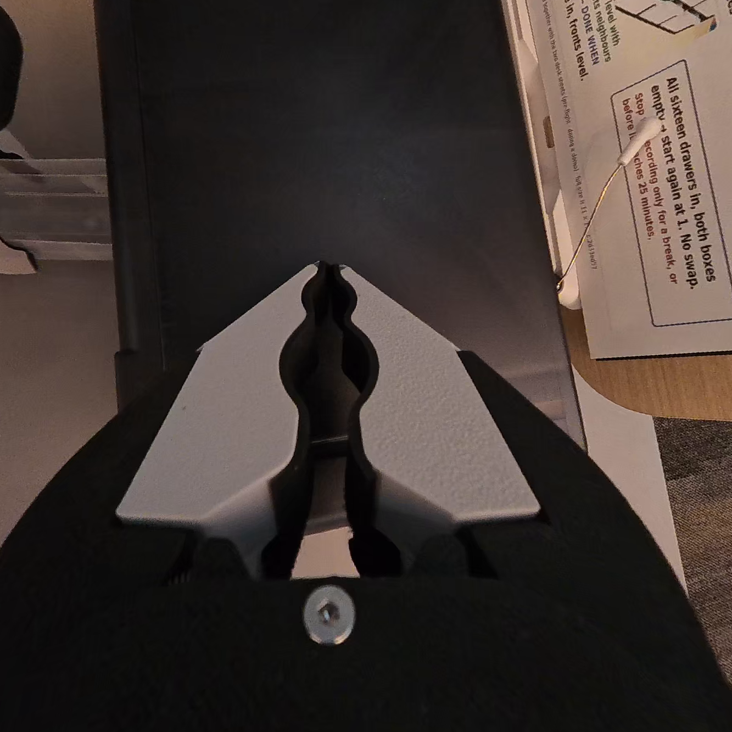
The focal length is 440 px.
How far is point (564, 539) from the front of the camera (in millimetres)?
67

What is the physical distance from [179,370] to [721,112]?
0.256 meters

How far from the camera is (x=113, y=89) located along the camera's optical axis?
135mm

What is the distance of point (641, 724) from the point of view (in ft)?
0.162

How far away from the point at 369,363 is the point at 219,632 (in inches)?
2.19

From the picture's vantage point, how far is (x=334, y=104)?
153 mm

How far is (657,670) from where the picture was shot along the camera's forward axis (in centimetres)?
5.7

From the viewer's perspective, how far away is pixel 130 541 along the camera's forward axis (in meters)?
0.063

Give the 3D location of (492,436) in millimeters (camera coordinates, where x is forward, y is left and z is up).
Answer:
(81, -21, -11)

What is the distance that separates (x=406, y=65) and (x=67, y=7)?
35.6 cm

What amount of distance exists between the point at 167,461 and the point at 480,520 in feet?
0.163

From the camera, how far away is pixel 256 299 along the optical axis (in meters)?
0.147

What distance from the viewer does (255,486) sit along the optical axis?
7.0cm

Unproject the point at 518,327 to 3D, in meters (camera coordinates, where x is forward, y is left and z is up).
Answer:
(0.170, -0.057, 0.016)

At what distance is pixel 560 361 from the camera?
0.174 m

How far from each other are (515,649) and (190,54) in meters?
0.184

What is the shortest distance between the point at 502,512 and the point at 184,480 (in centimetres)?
4.8

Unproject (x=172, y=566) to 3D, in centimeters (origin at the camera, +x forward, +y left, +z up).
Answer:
(6.1, 2.6, -2.6)
